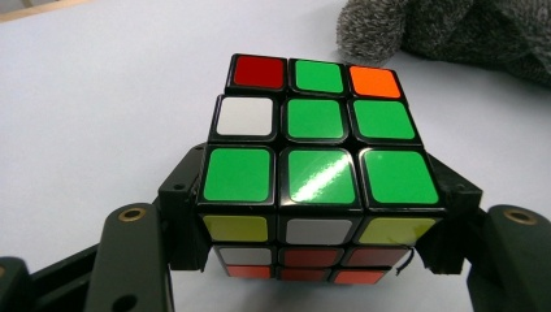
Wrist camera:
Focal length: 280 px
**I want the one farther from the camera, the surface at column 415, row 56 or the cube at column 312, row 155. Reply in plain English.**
The surface at column 415, row 56, by depth.

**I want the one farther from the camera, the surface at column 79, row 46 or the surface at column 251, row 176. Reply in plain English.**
The surface at column 79, row 46, by depth.

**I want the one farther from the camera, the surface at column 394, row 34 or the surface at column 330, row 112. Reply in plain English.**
The surface at column 394, row 34, by depth.

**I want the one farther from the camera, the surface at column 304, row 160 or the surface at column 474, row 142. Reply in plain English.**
The surface at column 474, row 142, by depth.

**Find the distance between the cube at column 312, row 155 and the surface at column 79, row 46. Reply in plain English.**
My estimate is 24.6 centimeters.

